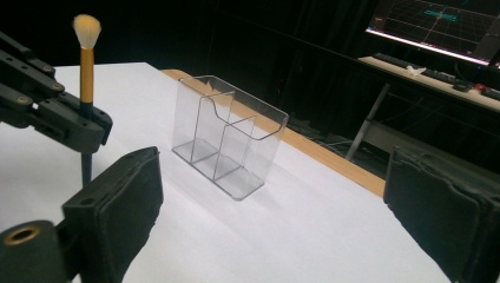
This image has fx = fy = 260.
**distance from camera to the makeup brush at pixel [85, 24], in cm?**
approx. 13.7 cm

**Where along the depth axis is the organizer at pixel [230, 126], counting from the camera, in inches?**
approx. 10.6 in

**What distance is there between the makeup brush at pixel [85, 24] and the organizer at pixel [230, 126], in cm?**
approx. 15.6 cm

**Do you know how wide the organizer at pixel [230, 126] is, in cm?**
approx. 13.4 cm

